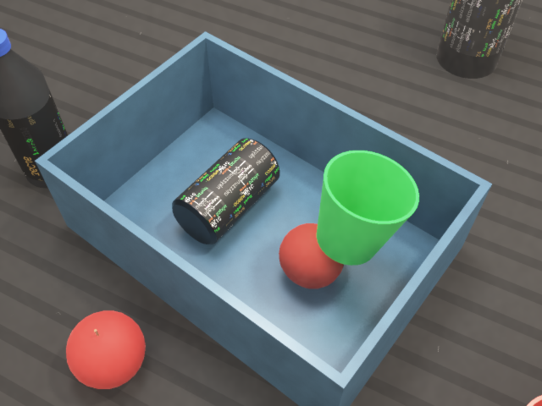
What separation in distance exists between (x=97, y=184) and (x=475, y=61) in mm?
530

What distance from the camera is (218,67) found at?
75.5 cm

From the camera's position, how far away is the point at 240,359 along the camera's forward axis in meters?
0.617

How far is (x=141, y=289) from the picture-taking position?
66.6cm

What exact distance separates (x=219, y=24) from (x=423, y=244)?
475 mm

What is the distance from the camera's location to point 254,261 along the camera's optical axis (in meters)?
0.683

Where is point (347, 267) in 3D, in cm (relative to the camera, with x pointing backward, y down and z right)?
(-67.8, 7.2, 8.6)

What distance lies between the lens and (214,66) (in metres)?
0.759

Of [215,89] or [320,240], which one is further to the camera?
[215,89]

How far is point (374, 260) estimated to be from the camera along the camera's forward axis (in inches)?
26.89

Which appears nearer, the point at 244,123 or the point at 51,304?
the point at 51,304

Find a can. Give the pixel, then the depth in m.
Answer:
[226, 191], 0.664 m

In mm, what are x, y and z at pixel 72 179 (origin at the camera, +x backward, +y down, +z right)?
(-604, -23, -198)

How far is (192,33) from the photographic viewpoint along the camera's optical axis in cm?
92.2

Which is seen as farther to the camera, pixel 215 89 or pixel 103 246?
pixel 215 89

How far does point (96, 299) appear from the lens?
2.165 ft

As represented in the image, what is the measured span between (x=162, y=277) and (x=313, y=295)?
166mm

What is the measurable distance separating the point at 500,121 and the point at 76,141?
543 mm
